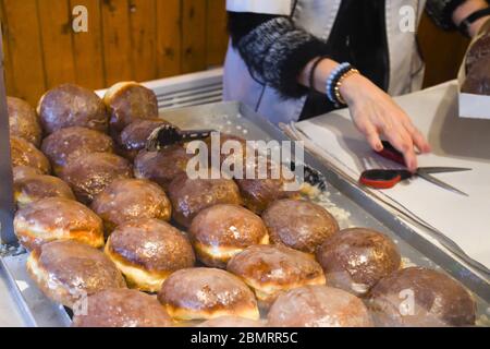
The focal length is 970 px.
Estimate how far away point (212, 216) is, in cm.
117.0
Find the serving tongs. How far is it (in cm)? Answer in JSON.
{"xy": [173, 136], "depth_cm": 133.0}
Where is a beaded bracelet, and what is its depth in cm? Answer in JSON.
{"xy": [338, 83], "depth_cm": 146.9}
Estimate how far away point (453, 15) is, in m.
1.767
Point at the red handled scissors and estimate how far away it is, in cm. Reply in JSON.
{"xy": [405, 175], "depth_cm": 138.5}
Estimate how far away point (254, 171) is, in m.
1.293
